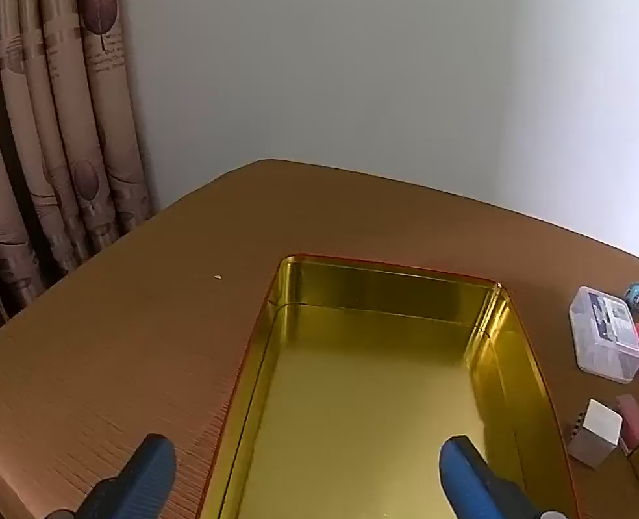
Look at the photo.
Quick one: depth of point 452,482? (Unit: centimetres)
about 9.0 centimetres
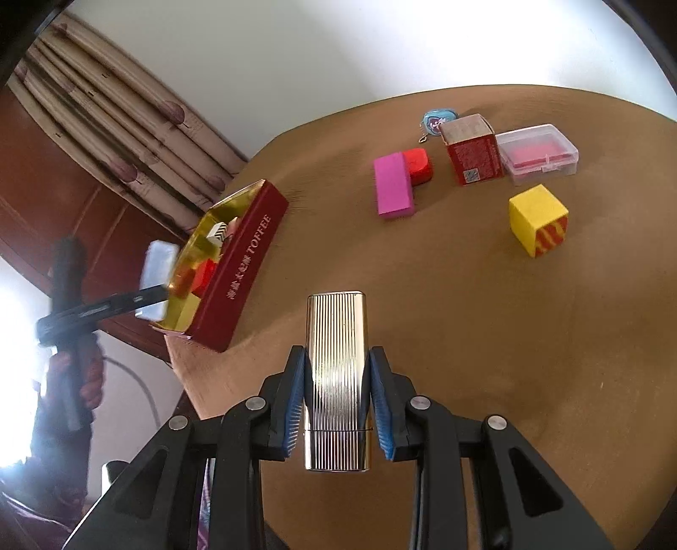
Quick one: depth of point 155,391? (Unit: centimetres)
about 105.4 centimetres
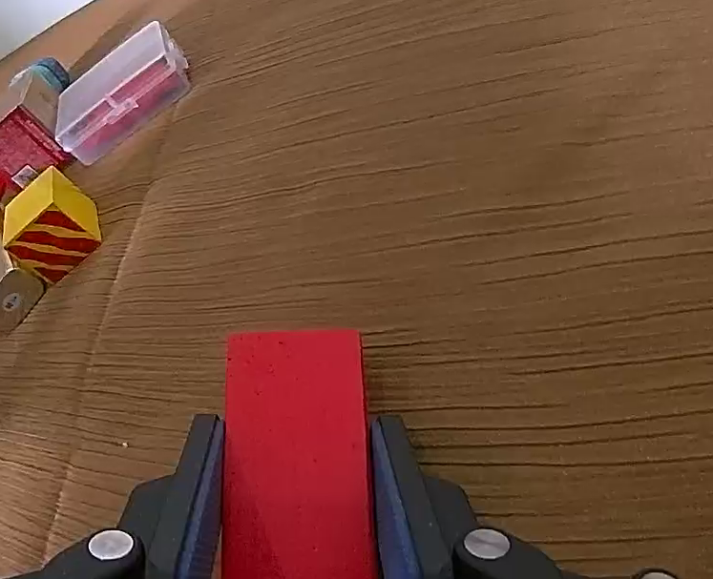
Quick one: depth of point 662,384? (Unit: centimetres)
about 10.9 centimetres
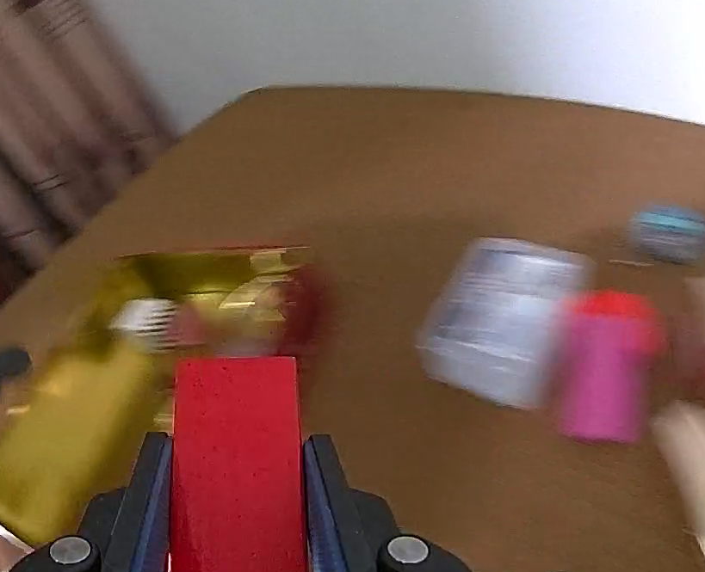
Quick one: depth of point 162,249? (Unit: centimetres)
about 48.1 centimetres
